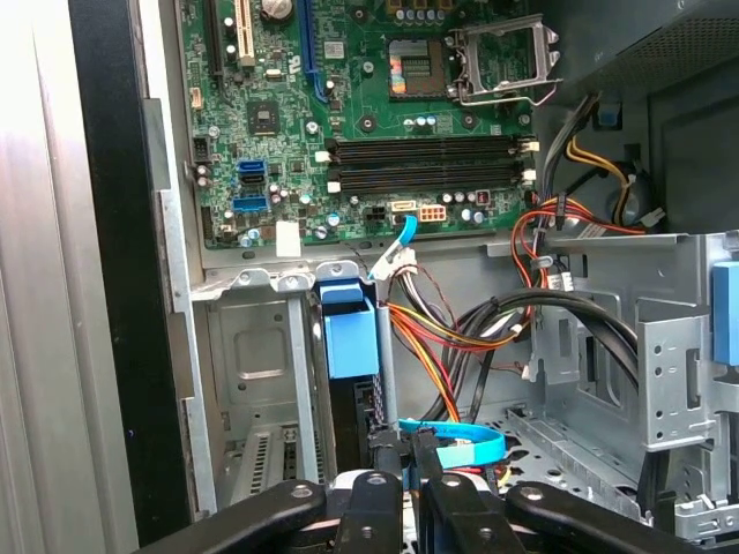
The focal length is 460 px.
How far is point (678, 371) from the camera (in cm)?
21.1
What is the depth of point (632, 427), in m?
0.27
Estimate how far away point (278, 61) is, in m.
0.32
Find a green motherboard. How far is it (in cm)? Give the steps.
Position in the image: (331, 129)
Edges: (192, 125), (529, 111)
Size in pixels = sqrt((529 - 192)^2 + (125 - 111)^2) = 337 px
Physical size ≈ 24.6 cm
Depth = focal length * physical size / size in pixels = 460 * 24.6 / 337 = 33.6 cm
